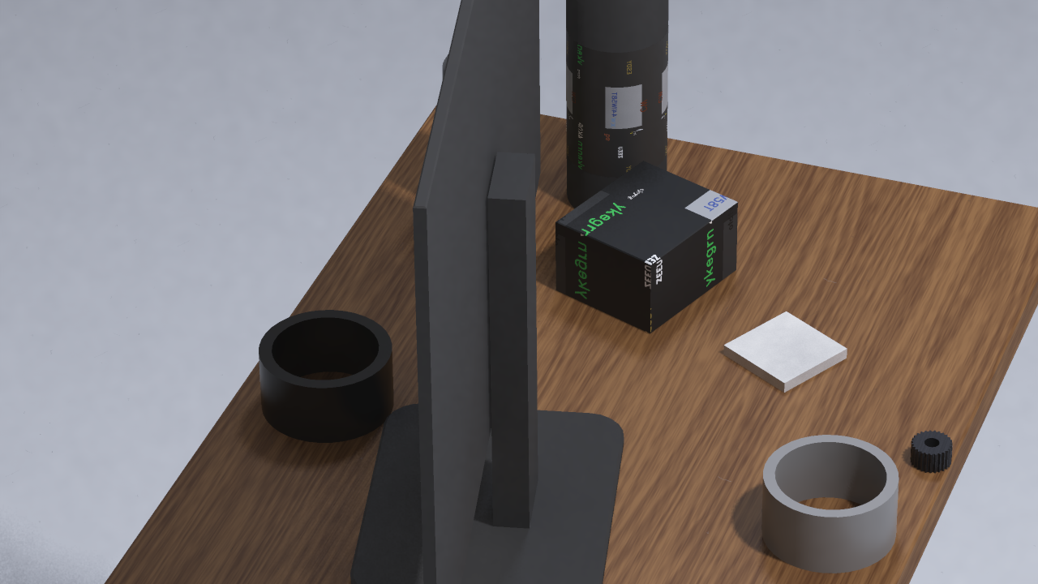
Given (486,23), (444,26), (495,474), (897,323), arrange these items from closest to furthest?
(486,23) < (495,474) < (897,323) < (444,26)

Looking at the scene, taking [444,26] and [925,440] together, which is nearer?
[925,440]

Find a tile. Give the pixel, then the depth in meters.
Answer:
(785,351), 3.218 meters

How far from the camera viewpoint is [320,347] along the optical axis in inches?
126.18

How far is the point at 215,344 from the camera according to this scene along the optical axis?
477.4cm

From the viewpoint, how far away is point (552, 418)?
315.2 centimetres

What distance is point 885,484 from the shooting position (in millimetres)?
3024

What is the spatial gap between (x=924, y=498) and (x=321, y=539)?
417 millimetres

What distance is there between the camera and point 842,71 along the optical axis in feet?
17.084

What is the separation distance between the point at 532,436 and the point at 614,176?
37.1cm

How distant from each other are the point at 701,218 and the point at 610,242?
74 mm

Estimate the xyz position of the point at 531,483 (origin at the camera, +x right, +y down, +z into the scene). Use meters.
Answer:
(0.009, 0.130, 3.046)

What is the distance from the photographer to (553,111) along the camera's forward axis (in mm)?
5143

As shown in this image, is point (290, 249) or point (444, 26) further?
point (444, 26)

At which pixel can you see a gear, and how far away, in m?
(931, 452), 3.106 m

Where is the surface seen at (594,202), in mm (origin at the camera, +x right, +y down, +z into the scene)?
(55, -66, 3282)

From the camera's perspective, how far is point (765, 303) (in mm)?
3282

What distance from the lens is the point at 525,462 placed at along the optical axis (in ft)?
9.901

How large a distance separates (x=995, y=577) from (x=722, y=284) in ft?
3.982
